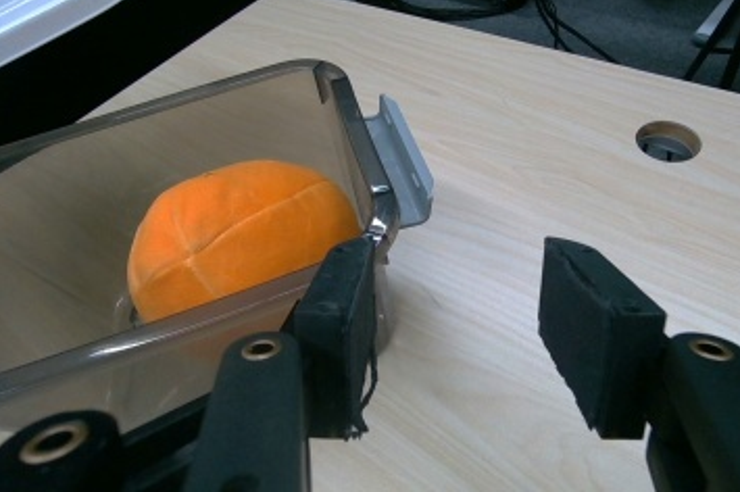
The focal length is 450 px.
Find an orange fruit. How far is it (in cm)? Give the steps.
Position in the image: (228, 232)
Opposite edges: (127, 267), (339, 189)
Size in pixels = √((339 - 127)² + (267 - 189)²) = 226 px
True size ≈ 10.6 cm
Distance = focal length · true size / size in pixels = 450 · 10.6 / 226 = 21.1 cm
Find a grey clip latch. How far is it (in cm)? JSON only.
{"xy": [407, 163], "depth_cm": 23.8}
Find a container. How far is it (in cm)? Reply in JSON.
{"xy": [186, 107], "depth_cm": 26.7}
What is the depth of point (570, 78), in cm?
43.3
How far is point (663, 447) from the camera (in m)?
0.069
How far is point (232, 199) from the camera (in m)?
0.206
